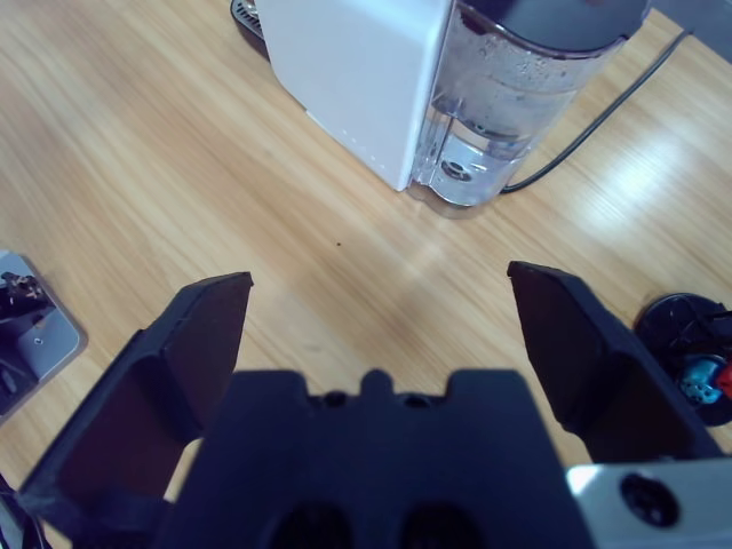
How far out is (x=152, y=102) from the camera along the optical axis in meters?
0.327

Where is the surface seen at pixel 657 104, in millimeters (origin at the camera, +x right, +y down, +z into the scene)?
(304, -201, 357)

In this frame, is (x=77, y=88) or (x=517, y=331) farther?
(x=77, y=88)

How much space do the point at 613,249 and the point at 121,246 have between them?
0.434 metres

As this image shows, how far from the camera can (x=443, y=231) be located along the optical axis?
1.003 feet

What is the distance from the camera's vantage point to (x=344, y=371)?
0.884ft

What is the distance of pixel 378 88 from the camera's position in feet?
0.743

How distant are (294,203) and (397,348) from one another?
158 millimetres

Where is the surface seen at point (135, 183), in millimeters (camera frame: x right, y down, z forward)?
(-215, -96, 303)

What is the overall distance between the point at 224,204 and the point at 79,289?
0.445 ft

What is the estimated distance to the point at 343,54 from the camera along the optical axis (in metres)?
0.228

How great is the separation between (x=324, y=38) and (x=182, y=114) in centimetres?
17.8

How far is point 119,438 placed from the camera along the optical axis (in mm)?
63

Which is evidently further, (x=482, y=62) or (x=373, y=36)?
(x=373, y=36)

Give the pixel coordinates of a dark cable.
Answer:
[595,125]

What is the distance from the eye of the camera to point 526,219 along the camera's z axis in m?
0.313

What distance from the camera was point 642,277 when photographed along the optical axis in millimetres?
303
